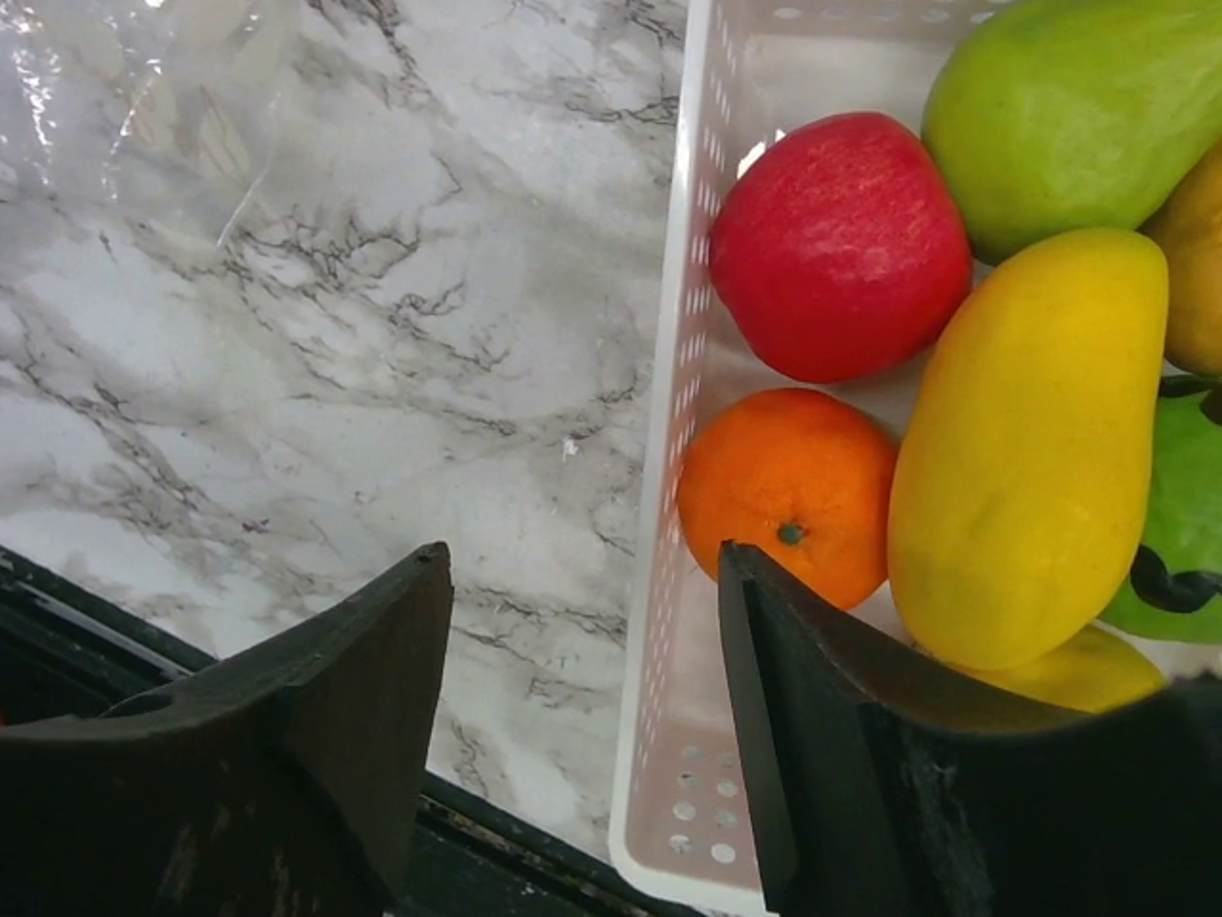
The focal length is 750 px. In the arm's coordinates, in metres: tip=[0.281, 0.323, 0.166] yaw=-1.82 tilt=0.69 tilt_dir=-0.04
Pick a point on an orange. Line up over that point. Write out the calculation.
Orange: at (787, 491)
Spot straight below the gripper: (638, 485)
Error right in the image ≈ 0.042 m
Error up in the image ≈ -0.004 m
Image right, in the arm's axes = (cos(yaw), sin(yaw)) = (cos(-1.82), sin(-1.82)) = (-0.247, -0.969)
Image up, in the arm's axes = (-sin(yaw), cos(yaw)) = (0.969, -0.247)
Move = error right * image right + error up * image up = 0.042 * (-0.247, -0.969) + (-0.004) * (0.969, -0.247) = (-0.014, -0.040) m
New position = tip + move = (0.281, 0.323) + (-0.014, -0.040) = (0.267, 0.283) m
Length of the move = sqrt((-0.014)^2 + (-0.040)^2) = 0.042 m
Lined up before moving (within 0.02 m)? 0.042 >= 0.02, so no
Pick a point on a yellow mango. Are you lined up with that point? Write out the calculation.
Yellow mango: at (1032, 440)
Spot straight below the gripper: (638, 485)
Error right in the image ≈ 0.099 m
Error up in the image ≈ 0.017 m
Image right, in the arm's axes = (cos(yaw), sin(yaw)) = (cos(-1.82), sin(-1.82)) = (-0.247, -0.969)
Image up, in the arm's axes = (-sin(yaw), cos(yaw)) = (0.969, -0.247)
Move = error right * image right + error up * image up = 0.099 * (-0.247, -0.969) + 0.017 * (0.969, -0.247) = (-0.008, -0.100) m
New position = tip + move = (0.281, 0.323) + (-0.008, -0.100) = (0.273, 0.223) m
Length of the move = sqrt((-0.008)^2 + (-0.100)^2) = 0.100 m
Lined up (within 0.02 m)? 0.100 >= 0.02, so no
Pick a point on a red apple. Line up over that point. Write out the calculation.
Red apple: at (841, 239)
Spot straight below the gripper: (638, 485)
Error right in the image ≈ 0.054 m
Error up in the image ≈ 0.066 m
Image right, in the arm's axes = (cos(yaw), sin(yaw)) = (cos(-1.82), sin(-1.82)) = (-0.247, -0.969)
Image up, in the arm's axes = (-sin(yaw), cos(yaw)) = (0.969, -0.247)
Move = error right * image right + error up * image up = 0.054 * (-0.247, -0.969) + 0.066 * (0.969, -0.247) = (0.051, -0.069) m
New position = tip + move = (0.281, 0.323) + (0.051, -0.069) = (0.332, 0.254) m
Length of the move = sqrt(0.051^2 + (-0.069)^2) = 0.086 m
Lined up before moving (within 0.02 m)? 0.086 >= 0.02, so no
